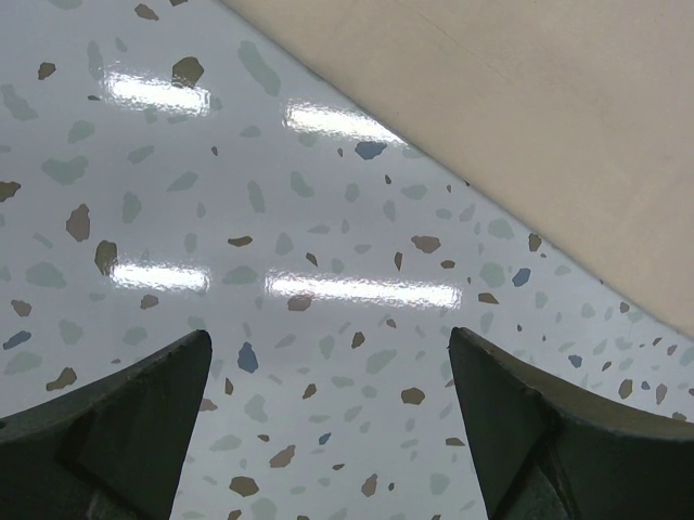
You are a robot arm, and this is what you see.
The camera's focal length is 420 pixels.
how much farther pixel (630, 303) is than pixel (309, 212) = 7.5 cm.
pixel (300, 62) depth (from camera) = 23.6 cm.
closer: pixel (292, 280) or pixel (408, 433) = Pixel (292, 280).
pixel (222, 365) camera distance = 27.1 cm.
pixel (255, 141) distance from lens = 24.1 cm.
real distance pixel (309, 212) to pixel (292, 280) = 4.4 cm.
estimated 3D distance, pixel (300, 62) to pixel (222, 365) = 19.0 cm.
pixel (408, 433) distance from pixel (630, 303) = 20.5 cm.
